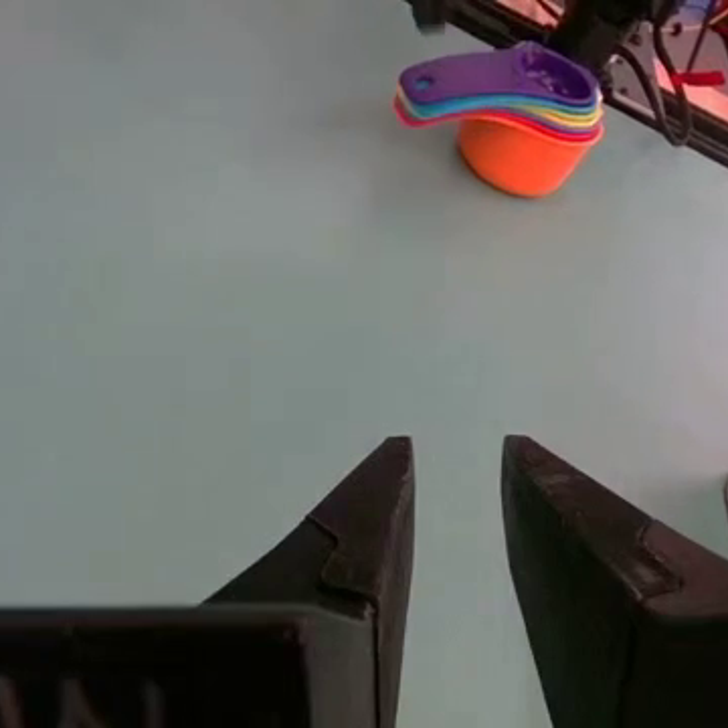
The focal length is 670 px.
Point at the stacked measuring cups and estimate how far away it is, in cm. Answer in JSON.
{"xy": [504, 112], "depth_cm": 37.6}
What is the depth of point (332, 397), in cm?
29.7
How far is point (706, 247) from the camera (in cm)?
49.0
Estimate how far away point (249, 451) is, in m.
0.27
